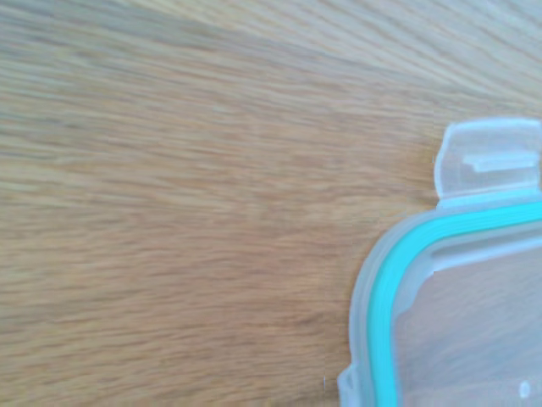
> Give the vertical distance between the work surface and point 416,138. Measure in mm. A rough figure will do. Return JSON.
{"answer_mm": 0}
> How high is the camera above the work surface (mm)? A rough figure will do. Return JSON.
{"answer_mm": 124}
